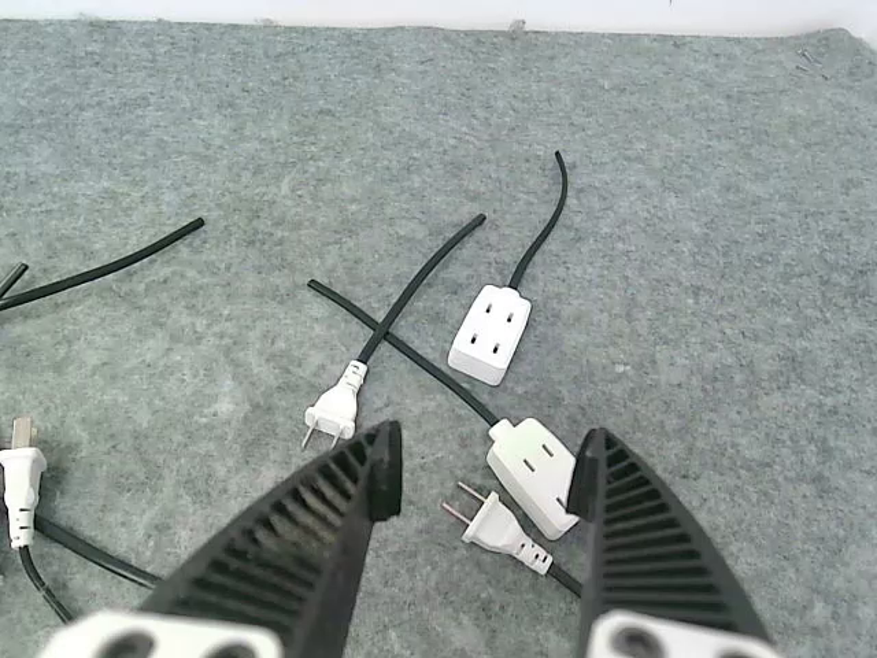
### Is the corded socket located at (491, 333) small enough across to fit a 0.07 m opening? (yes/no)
yes

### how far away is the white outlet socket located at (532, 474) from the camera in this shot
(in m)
Looks like 0.27 m.

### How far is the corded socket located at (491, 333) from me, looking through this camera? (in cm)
That's 31 cm.

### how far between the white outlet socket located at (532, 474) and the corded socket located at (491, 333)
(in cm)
My estimate is 7 cm.

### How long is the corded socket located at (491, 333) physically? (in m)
It comes to about 0.05 m.

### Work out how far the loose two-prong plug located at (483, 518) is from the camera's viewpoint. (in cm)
Maybe 27 cm.

